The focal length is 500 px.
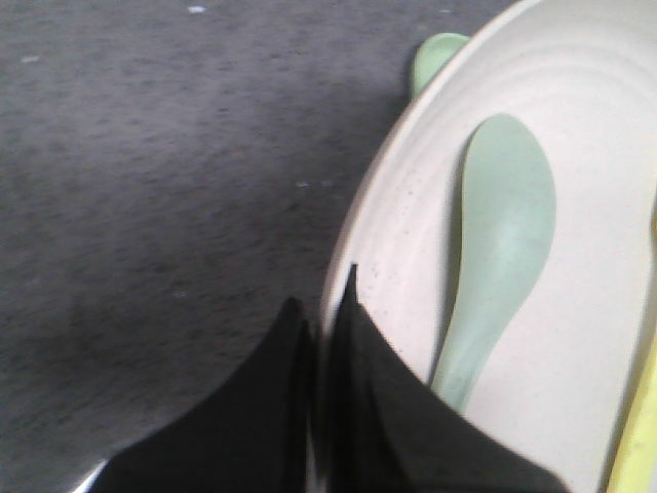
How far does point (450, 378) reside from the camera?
163 millimetres

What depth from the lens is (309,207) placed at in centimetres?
27.9

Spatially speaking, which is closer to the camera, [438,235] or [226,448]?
[226,448]

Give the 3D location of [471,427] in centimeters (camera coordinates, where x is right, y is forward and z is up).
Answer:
(2.0, 7.1, -2.9)

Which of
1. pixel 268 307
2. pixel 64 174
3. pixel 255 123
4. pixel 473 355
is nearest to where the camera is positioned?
pixel 473 355

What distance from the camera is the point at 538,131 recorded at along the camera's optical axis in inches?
6.81

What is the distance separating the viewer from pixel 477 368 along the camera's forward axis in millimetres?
168

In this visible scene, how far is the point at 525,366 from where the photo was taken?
18.2cm

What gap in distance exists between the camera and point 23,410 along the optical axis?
0.201 m

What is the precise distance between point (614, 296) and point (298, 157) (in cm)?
16.8

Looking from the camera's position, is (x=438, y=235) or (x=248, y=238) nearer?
(x=438, y=235)

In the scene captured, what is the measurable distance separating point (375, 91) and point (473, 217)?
0.582ft

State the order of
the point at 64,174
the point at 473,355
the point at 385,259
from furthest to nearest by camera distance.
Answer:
the point at 64,174, the point at 473,355, the point at 385,259

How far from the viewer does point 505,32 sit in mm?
140

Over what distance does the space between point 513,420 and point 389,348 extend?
0.113 meters

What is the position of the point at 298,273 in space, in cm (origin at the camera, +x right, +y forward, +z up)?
(-1.7, 26.7, -2.7)

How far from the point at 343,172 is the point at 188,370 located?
0.137 meters

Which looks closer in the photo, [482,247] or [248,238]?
[482,247]

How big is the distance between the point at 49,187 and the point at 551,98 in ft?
0.680

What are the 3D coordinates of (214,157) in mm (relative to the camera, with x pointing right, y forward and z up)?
(-60, 262, 34)

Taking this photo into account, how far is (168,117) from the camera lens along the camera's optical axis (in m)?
0.256

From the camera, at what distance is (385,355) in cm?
9.3

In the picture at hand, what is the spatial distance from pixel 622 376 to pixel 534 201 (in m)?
0.095
